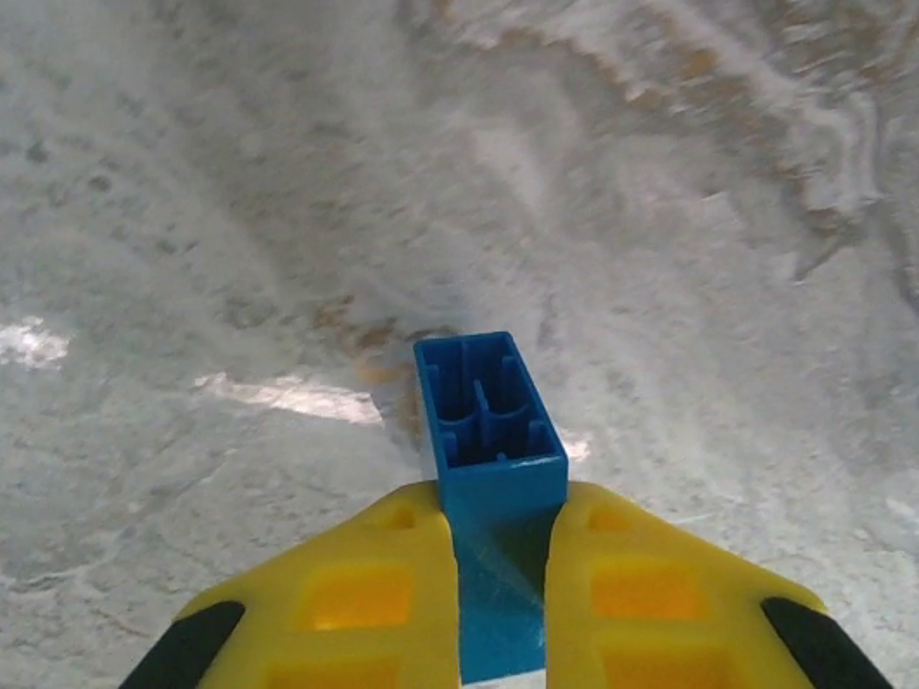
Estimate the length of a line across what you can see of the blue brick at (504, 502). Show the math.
True span ~ 1.5 cm
Opposite edges: (445, 511), (566, 494)
Apparent span = sqrt((566 - 445)**2 + (511 - 494)**2) = 122 px
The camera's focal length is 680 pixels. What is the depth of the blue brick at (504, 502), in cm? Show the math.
Distance = focal length * true span / apparent span = 680 * 1.5 / 122 = 8.4 cm
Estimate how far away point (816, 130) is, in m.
0.127
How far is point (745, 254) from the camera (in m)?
0.132
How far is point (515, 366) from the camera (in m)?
0.099
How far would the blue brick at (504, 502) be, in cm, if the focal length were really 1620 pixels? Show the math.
Distance = focal length * true span / apparent span = 1620 * 1.5 / 122 = 19.9 cm
